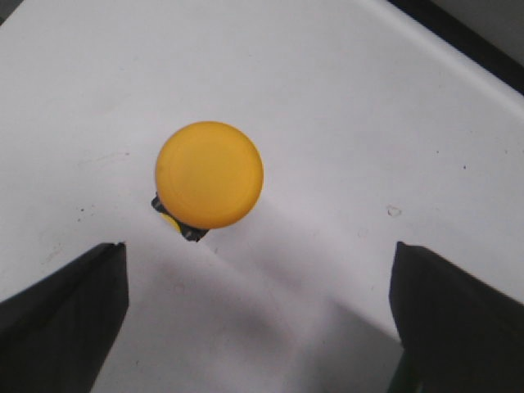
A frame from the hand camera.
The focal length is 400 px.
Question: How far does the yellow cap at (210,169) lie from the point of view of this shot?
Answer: 142 millimetres

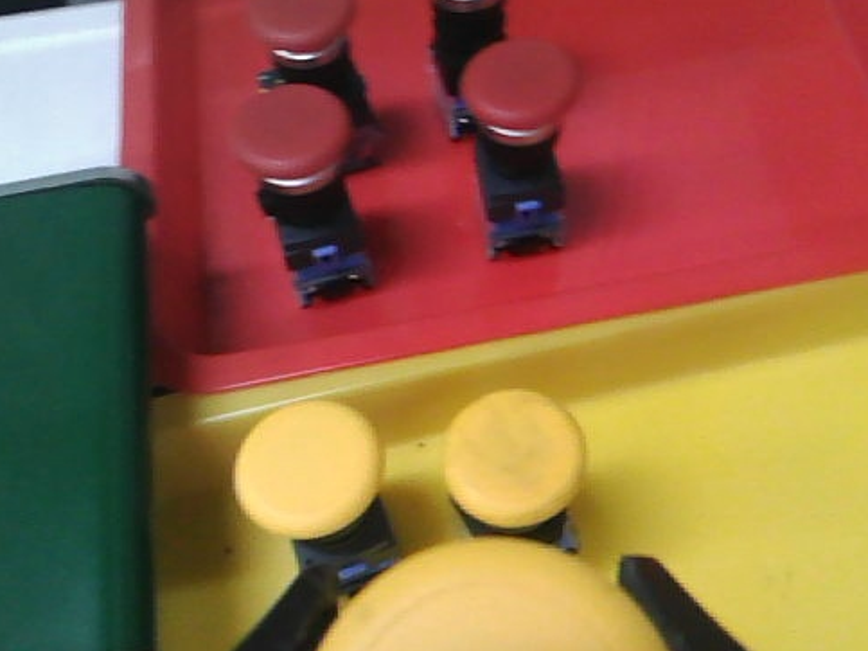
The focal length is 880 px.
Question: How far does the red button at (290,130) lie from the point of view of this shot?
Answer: 280 millimetres

